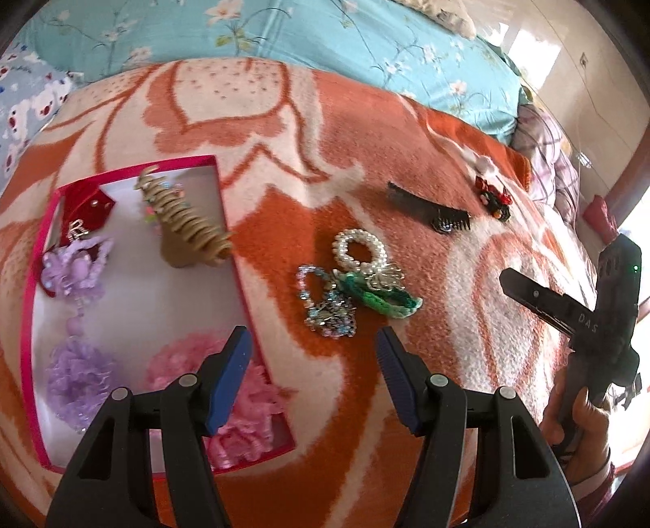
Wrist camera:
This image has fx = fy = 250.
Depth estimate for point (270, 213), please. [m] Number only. 0.260
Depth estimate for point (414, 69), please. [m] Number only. 0.408
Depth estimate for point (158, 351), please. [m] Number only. 0.154
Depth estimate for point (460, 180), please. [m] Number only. 0.372
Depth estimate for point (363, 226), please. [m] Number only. 0.291
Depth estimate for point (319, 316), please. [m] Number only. 0.218
